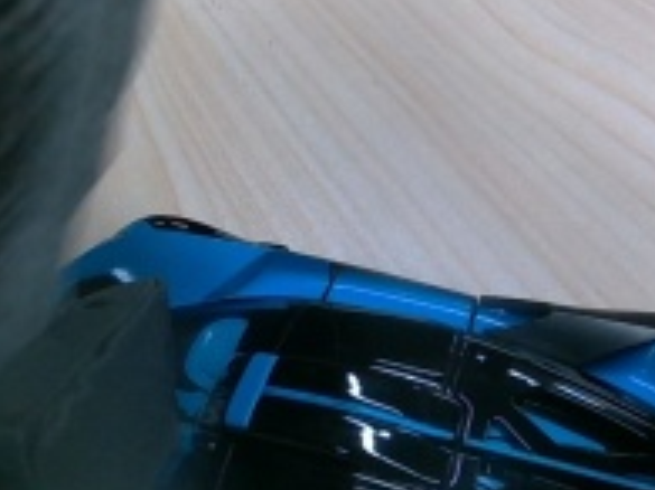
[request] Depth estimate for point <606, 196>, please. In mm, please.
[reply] It's about 156 millimetres away.
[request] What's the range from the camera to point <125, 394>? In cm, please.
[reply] About 7.7 centimetres.
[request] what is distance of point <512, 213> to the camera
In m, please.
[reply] That's 0.156 metres.
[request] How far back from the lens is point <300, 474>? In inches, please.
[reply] Estimated at 3.6 inches.
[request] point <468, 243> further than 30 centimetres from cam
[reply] no
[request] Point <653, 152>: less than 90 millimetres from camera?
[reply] no
